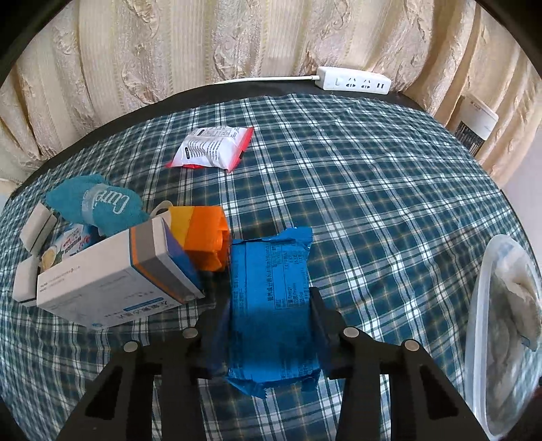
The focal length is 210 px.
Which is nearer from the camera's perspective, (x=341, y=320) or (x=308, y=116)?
(x=341, y=320)

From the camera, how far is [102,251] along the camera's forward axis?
0.07 meters

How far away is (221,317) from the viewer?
88mm

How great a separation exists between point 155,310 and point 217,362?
0.07m

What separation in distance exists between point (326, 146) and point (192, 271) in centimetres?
18.7

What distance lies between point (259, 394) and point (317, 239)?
0.11m

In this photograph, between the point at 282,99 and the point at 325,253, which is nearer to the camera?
the point at 325,253

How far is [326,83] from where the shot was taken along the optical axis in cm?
29.8

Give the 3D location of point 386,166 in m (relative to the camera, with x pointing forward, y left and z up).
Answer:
(0.198, -0.127, 0.080)

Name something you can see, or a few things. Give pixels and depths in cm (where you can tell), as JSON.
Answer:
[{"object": "teal cloth", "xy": [98, 203], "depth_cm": 9.8}, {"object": "bowl", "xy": [480, 305]}, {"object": "blue foil packet", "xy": [271, 265], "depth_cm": 11.5}, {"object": "power strip", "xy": [354, 81], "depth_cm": 30.3}, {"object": "red-and-white snack packet", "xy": [213, 147], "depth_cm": 16.7}, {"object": "orange block", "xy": [206, 237], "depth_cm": 11.5}]

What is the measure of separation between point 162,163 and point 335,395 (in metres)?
0.26

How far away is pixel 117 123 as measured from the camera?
10.27 inches

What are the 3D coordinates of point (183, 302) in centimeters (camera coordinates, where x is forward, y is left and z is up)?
(12.0, 5.7, -4.1)

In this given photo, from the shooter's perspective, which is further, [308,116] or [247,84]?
[247,84]

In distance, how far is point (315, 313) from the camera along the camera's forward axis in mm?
94

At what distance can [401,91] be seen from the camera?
357mm

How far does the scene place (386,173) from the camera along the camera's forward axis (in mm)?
192

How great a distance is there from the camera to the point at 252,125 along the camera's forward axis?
22.9 cm
